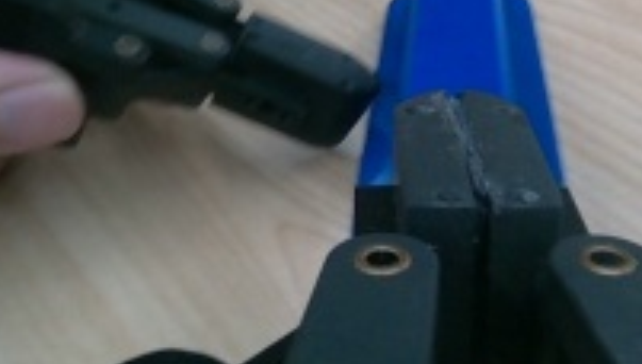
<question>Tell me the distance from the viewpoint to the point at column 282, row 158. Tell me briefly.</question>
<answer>The distance from the camera to the point at column 282, row 158 is 21.2 centimetres.</answer>
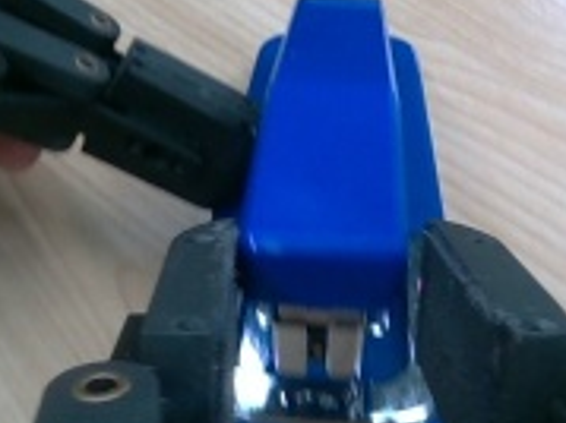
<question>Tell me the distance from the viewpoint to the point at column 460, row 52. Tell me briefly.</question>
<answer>The distance from the camera to the point at column 460, row 52 is 22.6 centimetres.</answer>
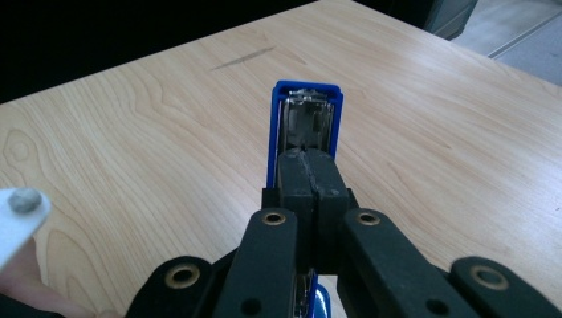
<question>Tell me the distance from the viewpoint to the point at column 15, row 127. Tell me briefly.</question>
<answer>The distance from the camera to the point at column 15, row 127 is 25.3 centimetres.</answer>
